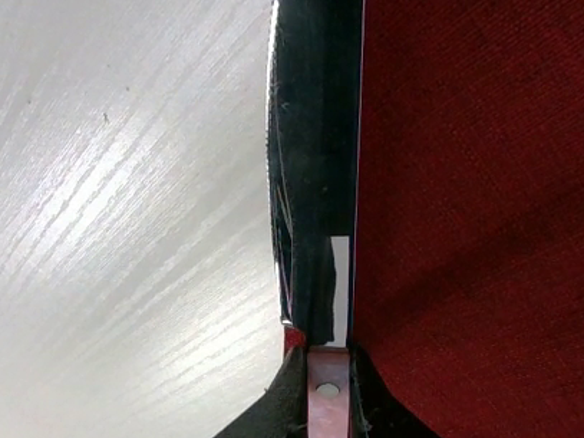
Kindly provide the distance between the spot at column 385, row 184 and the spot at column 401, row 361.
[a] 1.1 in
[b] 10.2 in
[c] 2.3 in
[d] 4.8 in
[c] 2.3 in
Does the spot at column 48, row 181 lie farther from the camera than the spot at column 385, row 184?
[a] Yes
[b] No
[a] Yes
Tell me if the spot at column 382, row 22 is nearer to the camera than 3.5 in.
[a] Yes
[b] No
[b] No
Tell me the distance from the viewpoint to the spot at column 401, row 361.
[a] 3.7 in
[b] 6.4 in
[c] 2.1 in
[b] 6.4 in
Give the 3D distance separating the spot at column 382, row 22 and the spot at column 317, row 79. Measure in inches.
0.7 in.
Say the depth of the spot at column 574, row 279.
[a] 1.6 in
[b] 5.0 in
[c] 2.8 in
[b] 5.0 in
